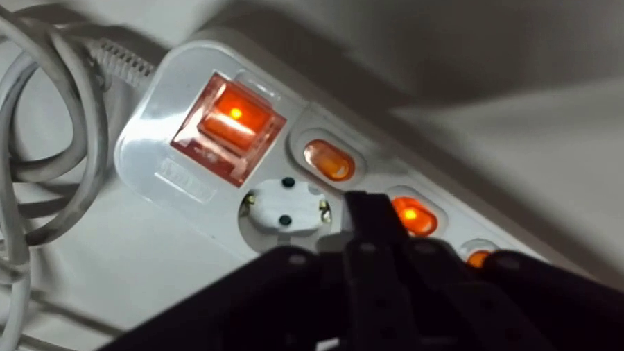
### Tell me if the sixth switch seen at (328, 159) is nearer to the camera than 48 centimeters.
Yes

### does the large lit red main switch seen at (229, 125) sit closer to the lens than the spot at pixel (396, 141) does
Yes

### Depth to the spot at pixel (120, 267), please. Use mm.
267 millimeters

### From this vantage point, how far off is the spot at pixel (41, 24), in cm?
20.1 centimeters

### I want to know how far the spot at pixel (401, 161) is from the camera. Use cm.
20.4 centimeters

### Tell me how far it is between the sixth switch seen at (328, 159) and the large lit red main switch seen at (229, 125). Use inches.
1.6 inches

